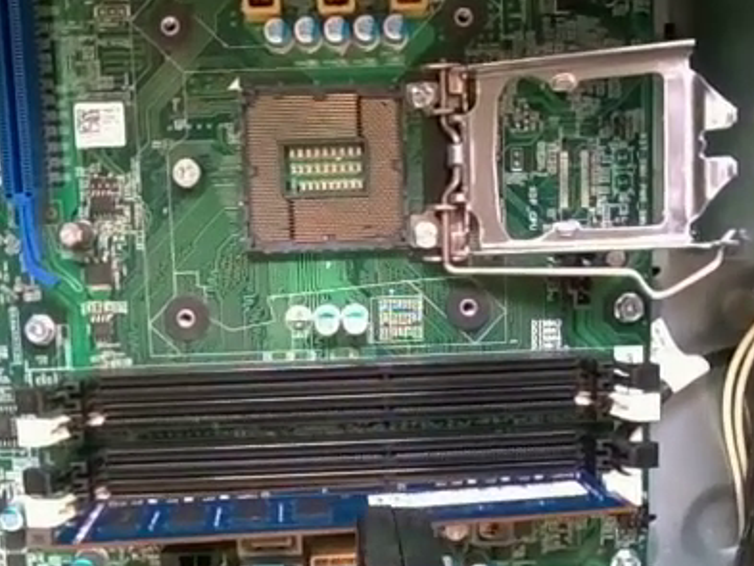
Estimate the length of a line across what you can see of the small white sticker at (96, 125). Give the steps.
Real size ~ 1.3 cm
Edges: (75, 125), (125, 125)
Size in pixels = 125 - 75 = 50 px
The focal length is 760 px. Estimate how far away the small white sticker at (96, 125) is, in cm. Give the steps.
Depth = focal length * real size / size in pixels = 760 * 1.3 / 50 = 19.8 cm
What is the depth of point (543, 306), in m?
0.202
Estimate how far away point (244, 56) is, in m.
0.193
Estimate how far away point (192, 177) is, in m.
0.194
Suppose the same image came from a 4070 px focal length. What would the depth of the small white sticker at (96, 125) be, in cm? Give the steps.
Depth = focal length * real size / size in pixels = 4070 * 1.3 / 50 = 105.8 cm
